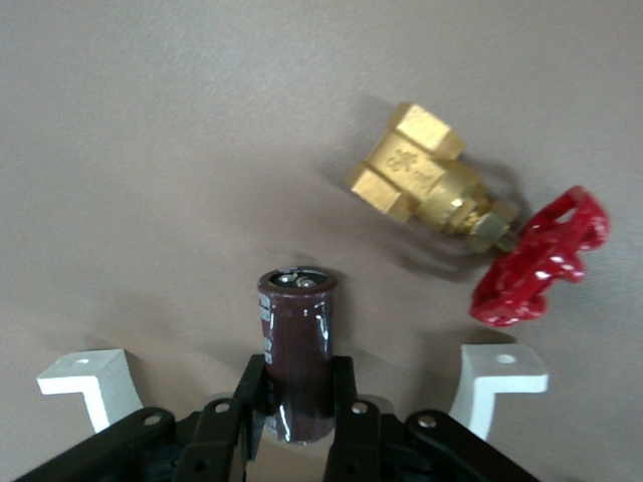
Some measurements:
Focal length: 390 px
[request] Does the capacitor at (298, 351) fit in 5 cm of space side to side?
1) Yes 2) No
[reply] 1)
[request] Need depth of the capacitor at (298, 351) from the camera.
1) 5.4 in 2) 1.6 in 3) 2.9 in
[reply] 1)
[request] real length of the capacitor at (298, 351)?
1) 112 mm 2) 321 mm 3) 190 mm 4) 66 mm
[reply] 4)
